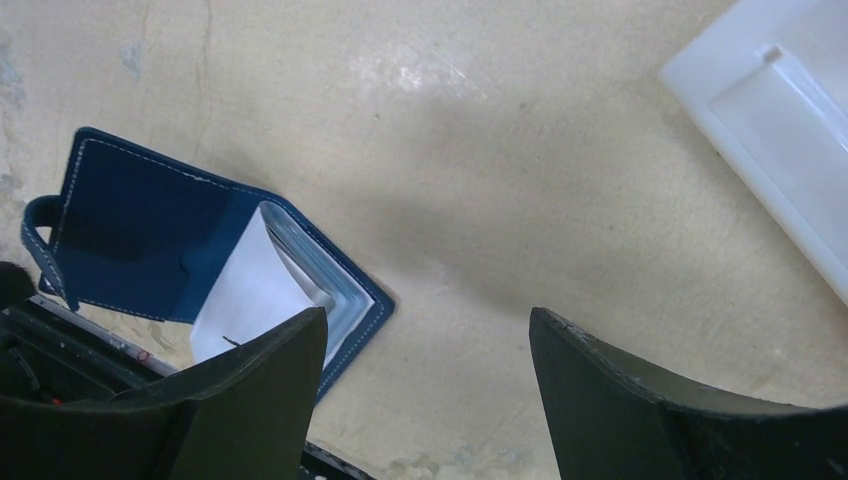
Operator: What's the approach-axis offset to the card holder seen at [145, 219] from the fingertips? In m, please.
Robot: 0.061 m.
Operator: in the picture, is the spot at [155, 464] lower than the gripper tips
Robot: Yes.
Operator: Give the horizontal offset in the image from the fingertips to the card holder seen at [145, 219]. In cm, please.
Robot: My estimate is 12.9 cm to the left.
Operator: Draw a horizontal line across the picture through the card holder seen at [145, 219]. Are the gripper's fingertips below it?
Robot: Yes.
